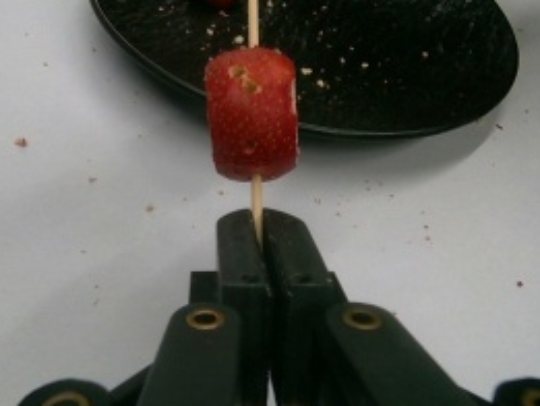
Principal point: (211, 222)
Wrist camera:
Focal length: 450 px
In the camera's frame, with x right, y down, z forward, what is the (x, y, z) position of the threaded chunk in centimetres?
(0.7, -2.0, 8.2)

